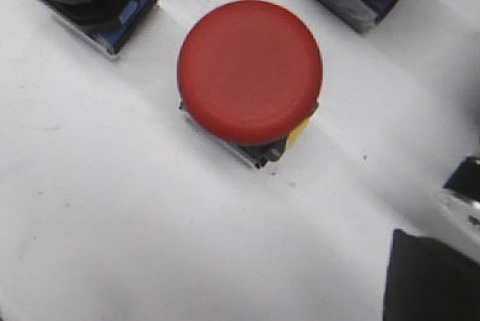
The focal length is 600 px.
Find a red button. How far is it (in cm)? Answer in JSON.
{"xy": [248, 68], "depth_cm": 15.6}
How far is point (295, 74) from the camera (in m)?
0.155
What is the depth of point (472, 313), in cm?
8.9
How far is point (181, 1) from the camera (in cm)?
23.7
